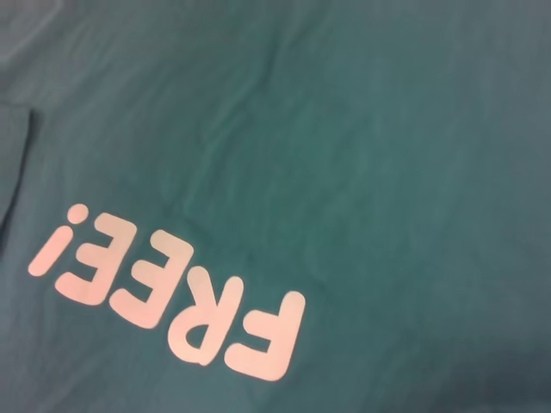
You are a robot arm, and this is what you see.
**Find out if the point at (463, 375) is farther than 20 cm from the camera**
Yep

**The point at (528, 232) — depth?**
Depth: 26 cm.

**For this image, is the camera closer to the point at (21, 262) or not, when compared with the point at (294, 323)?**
Nope

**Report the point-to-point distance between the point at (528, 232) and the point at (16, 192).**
About 31 cm, straight-line.

